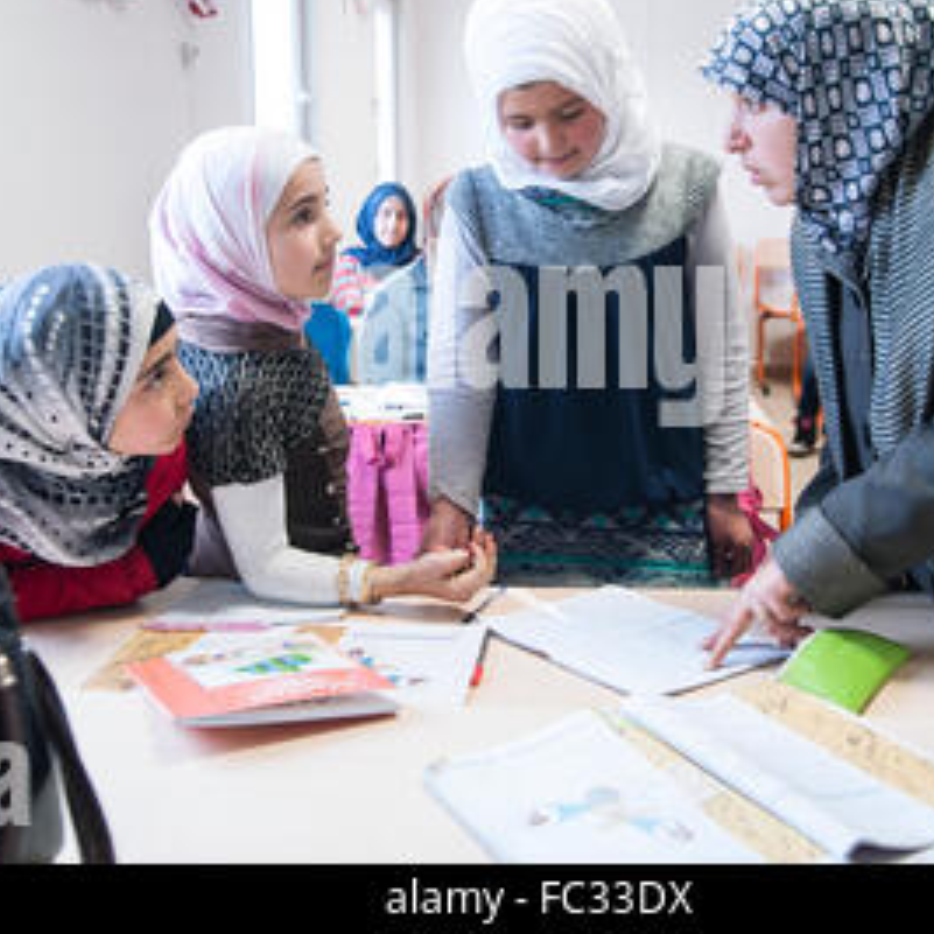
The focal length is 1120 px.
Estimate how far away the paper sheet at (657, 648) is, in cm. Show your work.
Edges: (488, 622), (789, 652)
Physical span ≈ 31.2 cm
Apparent span = √((789 − 488)² + (652 − 622)²) = 302 px
Depth = focal length × physical span / apparent span = 1120 × 31.2 / 302 = 115.7 cm
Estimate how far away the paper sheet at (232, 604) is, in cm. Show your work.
Edges: (145, 608), (343, 610)
Physical span ≈ 21.8 cm
Apparent span = √((343 − 145)² + (610 − 608)²) = 198 px
Depth = focal length × physical span / apparent span = 1120 × 21.8 / 198 = 123.3 cm
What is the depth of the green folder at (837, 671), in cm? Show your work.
Edges: (799, 644), (887, 682)
Physical span ≈ 8.9 cm
Apparent span = √((887 − 799)² + (682 − 644)²) = 96 px
Depth = focal length × physical span / apparent span = 1120 × 8.9 / 96 = 103.8 cm
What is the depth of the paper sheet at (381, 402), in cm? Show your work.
Edges: (339, 403), (427, 401)
Physical span ≈ 19.3 cm
Apparent span = √((427 − 339)² + (403 − 401)²) = 88 px
Depth = focal length × physical span / apparent span = 1120 × 19.3 / 88 = 245.6 cm
